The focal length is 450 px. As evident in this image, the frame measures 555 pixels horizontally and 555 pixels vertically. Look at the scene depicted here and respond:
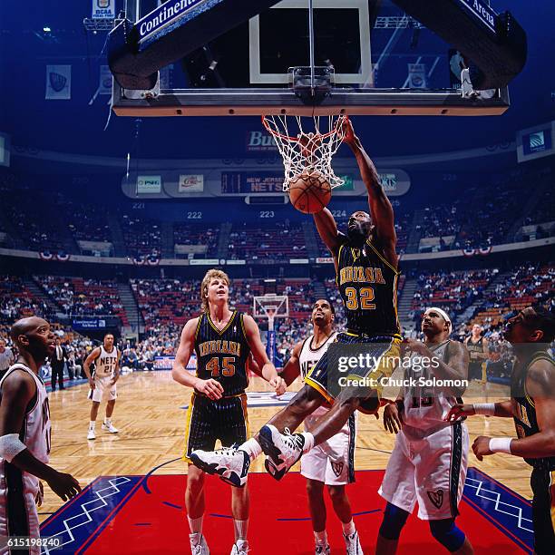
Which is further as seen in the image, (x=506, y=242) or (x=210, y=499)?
(x=506, y=242)

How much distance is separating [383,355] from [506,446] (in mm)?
882

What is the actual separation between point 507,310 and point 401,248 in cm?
962

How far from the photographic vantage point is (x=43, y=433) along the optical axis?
9.21 ft

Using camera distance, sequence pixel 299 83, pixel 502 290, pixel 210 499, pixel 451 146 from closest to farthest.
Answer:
pixel 299 83 → pixel 210 499 → pixel 502 290 → pixel 451 146

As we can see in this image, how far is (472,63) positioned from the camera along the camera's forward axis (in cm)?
371

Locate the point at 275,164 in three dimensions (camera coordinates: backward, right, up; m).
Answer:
(-33.38, -0.17, 8.36)

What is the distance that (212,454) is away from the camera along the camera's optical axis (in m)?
2.41

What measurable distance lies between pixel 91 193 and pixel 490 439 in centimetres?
3506

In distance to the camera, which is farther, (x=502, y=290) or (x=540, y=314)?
(x=502, y=290)

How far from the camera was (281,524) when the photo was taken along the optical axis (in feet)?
14.4

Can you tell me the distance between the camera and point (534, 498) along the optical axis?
2812 millimetres

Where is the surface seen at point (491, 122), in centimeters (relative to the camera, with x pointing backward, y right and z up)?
(-2762, 1314, 947)

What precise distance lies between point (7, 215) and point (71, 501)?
27.9 metres

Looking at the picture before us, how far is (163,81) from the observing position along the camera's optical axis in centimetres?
389

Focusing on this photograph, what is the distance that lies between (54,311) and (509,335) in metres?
27.0

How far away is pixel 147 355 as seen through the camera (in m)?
24.1

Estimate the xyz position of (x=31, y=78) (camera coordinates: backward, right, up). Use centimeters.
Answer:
(-2292, -1252, 1012)

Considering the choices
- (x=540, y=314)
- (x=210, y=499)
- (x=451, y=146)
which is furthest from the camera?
(x=451, y=146)

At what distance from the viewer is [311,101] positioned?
3766 mm

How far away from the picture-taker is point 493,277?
92.1ft

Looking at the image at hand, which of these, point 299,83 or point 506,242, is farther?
point 506,242

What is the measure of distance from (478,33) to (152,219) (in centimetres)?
3342
